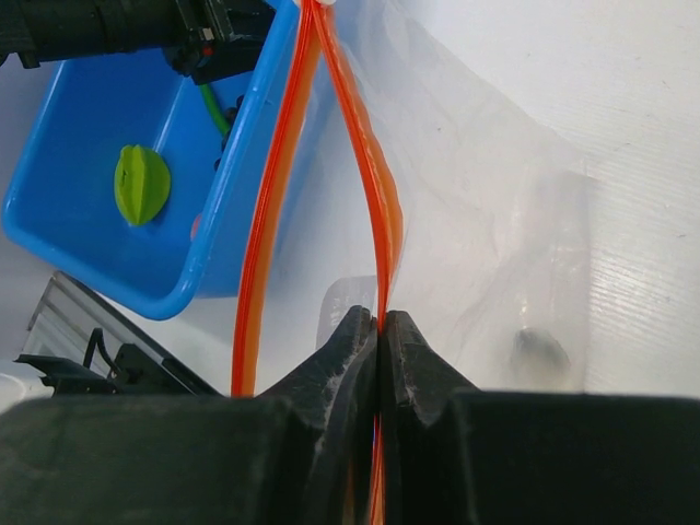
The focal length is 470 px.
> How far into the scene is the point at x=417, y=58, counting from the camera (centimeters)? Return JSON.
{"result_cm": 44}
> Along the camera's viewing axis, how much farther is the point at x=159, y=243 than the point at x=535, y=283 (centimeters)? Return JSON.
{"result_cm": 22}
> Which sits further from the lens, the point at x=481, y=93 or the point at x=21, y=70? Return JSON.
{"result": "point at x=21, y=70"}
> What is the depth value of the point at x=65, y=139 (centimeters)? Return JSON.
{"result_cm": 54}
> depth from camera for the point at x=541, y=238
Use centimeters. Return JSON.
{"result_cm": 36}
